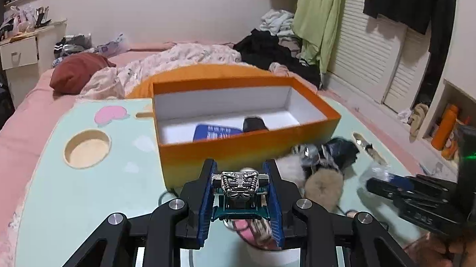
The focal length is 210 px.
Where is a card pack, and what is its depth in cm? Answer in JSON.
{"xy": [218, 131], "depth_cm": 26.7}
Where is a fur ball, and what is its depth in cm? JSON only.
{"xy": [323, 185], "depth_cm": 18.9}
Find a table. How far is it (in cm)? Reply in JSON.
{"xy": [72, 199], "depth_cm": 15.8}
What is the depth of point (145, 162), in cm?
23.1
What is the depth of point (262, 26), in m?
1.509
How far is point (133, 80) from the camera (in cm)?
82.3
